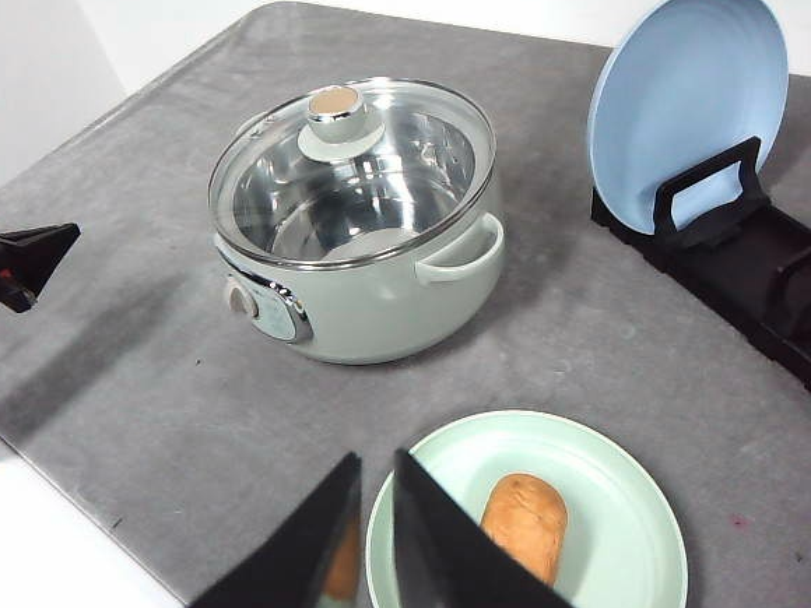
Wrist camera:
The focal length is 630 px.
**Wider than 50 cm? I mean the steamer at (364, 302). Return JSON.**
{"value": false}

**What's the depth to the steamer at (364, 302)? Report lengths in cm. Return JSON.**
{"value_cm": 46.6}

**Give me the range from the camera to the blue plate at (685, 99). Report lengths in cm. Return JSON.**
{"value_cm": 53.8}

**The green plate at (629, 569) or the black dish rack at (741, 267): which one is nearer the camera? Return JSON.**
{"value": "green plate"}

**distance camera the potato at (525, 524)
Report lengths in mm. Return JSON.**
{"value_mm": 389}

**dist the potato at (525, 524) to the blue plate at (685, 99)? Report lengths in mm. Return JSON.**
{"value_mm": 386}

